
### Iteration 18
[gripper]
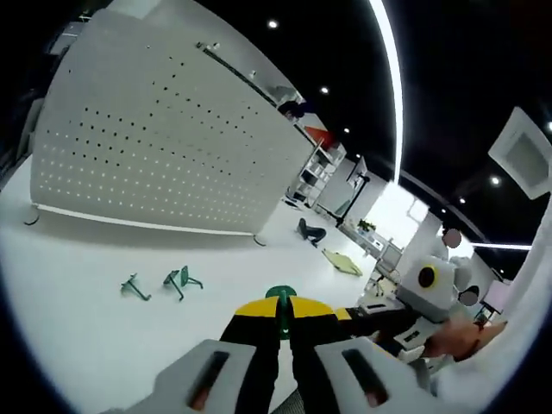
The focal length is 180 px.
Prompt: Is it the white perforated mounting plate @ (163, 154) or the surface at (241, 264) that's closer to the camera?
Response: white perforated mounting plate @ (163, 154)

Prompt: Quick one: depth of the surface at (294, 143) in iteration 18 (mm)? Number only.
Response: 507

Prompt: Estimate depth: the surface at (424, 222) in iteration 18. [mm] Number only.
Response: 4402


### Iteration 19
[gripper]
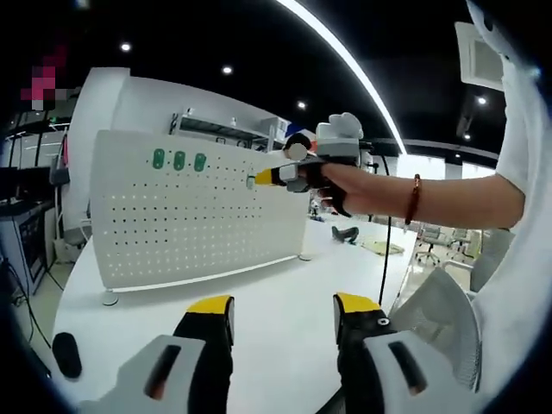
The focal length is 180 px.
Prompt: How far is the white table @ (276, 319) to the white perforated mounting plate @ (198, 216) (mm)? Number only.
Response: 304

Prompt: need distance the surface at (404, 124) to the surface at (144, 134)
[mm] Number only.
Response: 4999

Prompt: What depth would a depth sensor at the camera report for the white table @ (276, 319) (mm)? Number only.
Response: 342

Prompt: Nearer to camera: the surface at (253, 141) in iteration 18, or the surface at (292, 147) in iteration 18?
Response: surface at (253, 141) in iteration 18

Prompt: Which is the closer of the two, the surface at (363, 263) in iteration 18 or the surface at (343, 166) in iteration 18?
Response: surface at (363, 263) in iteration 18

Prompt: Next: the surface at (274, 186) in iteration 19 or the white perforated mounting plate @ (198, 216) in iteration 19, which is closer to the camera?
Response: white perforated mounting plate @ (198, 216) in iteration 19

